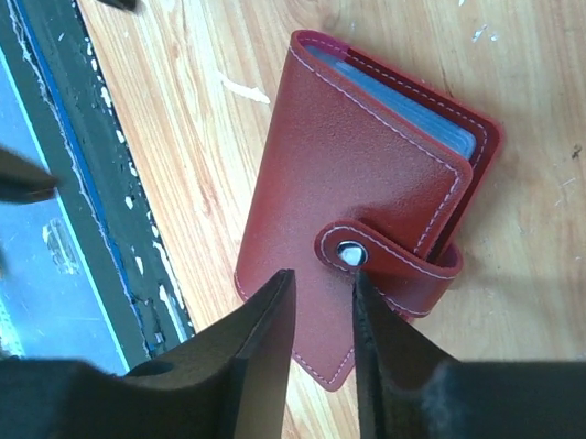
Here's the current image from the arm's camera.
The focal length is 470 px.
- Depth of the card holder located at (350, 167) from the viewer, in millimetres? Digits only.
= 138
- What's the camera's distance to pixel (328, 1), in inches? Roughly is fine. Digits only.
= 6
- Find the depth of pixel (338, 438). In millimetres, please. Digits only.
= 229
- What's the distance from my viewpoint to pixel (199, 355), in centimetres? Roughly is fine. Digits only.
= 8
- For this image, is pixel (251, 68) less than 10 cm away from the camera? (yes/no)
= no
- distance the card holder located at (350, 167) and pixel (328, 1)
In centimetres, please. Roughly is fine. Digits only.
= 6
